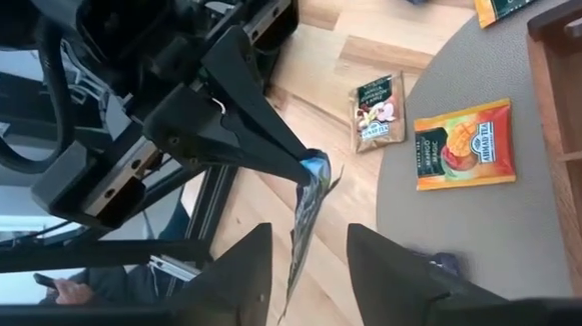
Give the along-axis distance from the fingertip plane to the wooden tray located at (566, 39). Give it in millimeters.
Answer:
119 millimeters
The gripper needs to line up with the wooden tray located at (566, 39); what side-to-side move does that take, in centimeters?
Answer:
Right: 16.3 centimeters
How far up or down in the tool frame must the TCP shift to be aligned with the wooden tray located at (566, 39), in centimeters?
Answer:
Up: 6.8 centimeters
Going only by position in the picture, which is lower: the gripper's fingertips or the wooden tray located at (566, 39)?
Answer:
The gripper's fingertips
